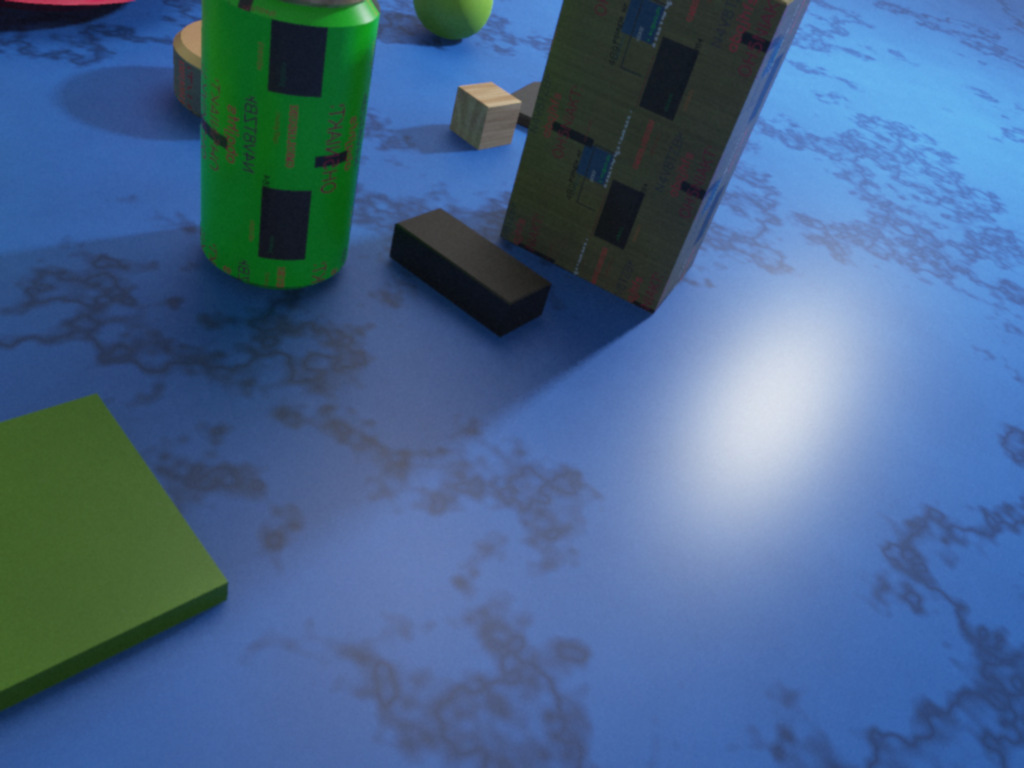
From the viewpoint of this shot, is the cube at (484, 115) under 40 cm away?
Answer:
no
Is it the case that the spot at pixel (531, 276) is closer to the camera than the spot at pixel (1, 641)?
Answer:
no
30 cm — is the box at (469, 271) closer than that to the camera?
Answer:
no
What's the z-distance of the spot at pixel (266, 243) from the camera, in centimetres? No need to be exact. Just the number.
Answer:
36
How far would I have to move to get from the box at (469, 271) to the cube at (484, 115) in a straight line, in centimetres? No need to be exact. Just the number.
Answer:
17
